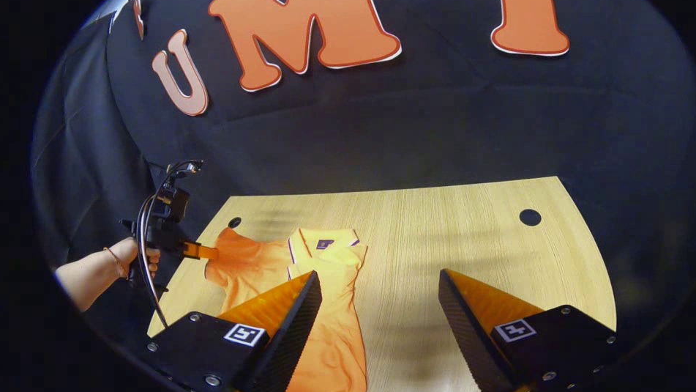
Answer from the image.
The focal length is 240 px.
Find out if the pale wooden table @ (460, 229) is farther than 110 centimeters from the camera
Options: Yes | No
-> No
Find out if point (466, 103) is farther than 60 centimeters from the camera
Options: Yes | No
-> No
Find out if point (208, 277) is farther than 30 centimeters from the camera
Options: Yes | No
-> Yes
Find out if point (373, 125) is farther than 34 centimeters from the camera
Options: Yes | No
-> Yes
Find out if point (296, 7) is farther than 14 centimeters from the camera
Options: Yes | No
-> Yes
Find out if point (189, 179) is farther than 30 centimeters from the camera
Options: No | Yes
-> Yes
